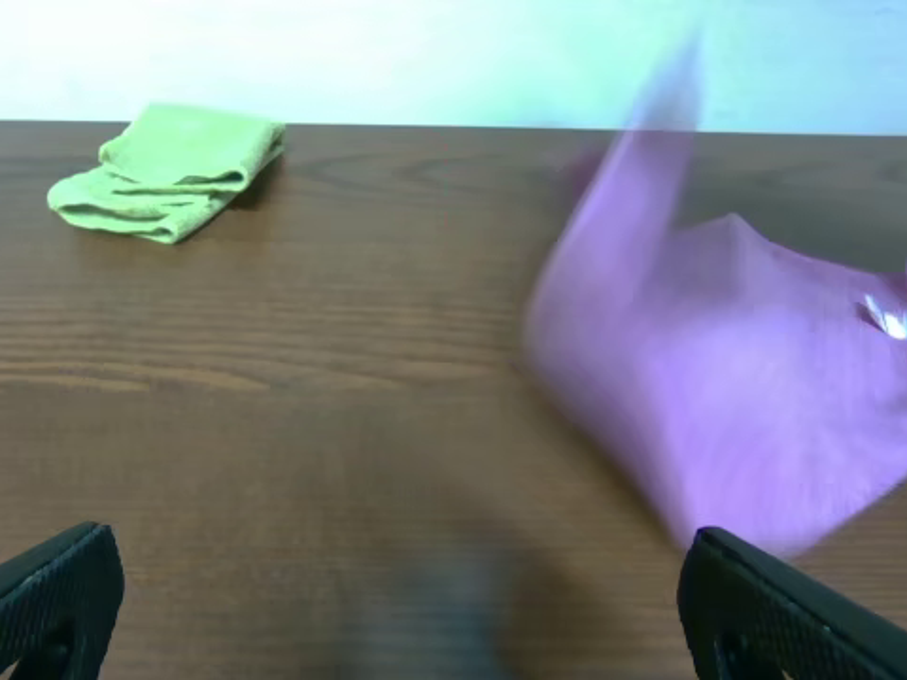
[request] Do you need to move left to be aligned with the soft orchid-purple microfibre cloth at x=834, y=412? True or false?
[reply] False.
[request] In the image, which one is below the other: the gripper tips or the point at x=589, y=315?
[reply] The gripper tips.
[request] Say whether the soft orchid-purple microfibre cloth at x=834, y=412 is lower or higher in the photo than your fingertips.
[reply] Higher.
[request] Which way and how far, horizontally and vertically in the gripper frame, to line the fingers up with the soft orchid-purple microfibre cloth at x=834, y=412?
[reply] Right 9.3 inches, down 4.2 inches.
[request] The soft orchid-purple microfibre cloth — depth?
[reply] 13.0 inches.
